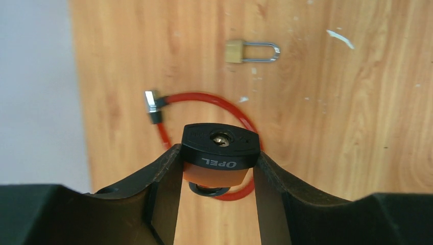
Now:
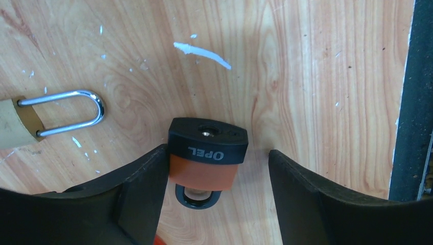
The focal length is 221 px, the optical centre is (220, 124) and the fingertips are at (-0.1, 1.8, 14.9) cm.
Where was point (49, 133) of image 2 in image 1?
[246, 61]
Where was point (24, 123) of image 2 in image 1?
[241, 52]
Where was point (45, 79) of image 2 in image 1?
[259, 35]
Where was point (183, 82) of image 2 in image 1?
[323, 50]
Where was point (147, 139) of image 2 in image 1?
[289, 78]
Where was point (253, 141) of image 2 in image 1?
[350, 96]
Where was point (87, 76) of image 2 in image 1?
[278, 38]
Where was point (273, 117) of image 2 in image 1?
[369, 84]
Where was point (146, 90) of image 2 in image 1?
[302, 51]
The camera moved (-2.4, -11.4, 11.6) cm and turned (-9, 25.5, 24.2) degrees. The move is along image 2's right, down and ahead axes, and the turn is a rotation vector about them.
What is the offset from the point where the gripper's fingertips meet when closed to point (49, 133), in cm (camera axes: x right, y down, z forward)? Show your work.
Same point in image 1: (246, 61)
Lens distortion: small
Corrected for the turn = (246, 61) rotated by (9, -25.5, -24.2) degrees = (104, 32)
Parallax in y = 32 − 133 = -101 px
Pixels from centre = 32 − 124 = -92 px
Depth = (focal length × move down − pixels from centre × move ahead) / parallax = (221 × (-11.4) − (-92) × 11.6) / (-101) = (-2519.4 − (-1067.2)) / (-101) = -1452.2 / (-101) = 14.4 cm
Right of the camera ≈ -11.3 cm
Down from the camera ≈ 0.6 cm
From the fingertips = (right, down, depth) − fingertips = (-11.3, 0.6, 14.4) − (-0.1, 1.8, 14.9) = (-11.2, -1.2, -0.5) cm
Is that point where the fingertips would close? no
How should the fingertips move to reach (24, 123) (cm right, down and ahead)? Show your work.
Same point in image 1: (241, 52)
Lens distortion: small
Corrected for the turn = (241, 52) rotated by (9, -25.5, -24.2) degrees = (93, 23)
Parallax in y = 23 − 123 = -100 px
Pixels from centre = 23 − 124 = -101 px
Depth = (focal length × move down − pixels from centre × move ahead) / parallax = (221 × (-11.4) − (-101) × 11.6) / (-100) = (-2519.4 − (-1171.6)) / (-100) = -1347.8 / (-100) = 13.5 cm
Right of the camera = (x − centre x) × depth / focal length = (24 − 220) × 13.5 / 221 = -12.0 cm
Down from the camera = (y − centre y) × depth / focal length = (123 − 124) × 13.5 / 221 = -0.1 cm
From the fingertips = (right, down, depth) − fingertips = (-12.0, -0.1, 13.5) − (-0.1, 1.8, 14.9) = (-11.9, -1.9, -1.4) cm
Is that point where the fingertips would close? no
